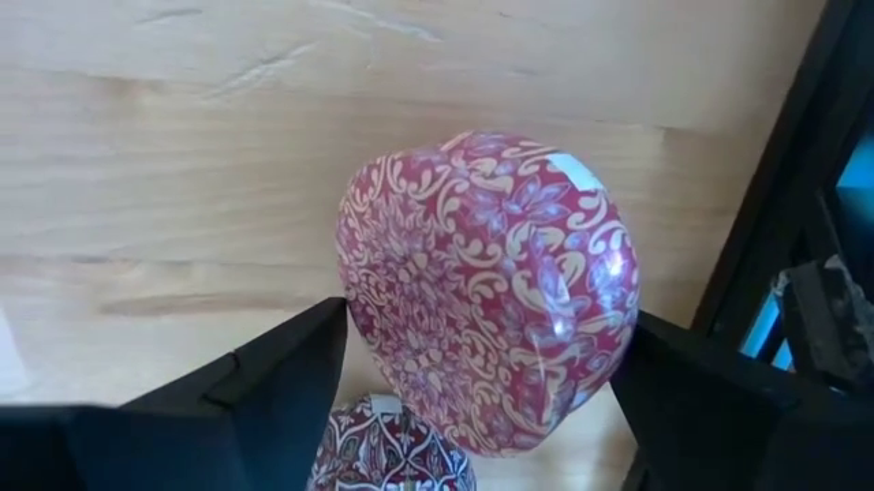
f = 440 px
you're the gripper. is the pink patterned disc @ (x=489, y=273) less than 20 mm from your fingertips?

No.

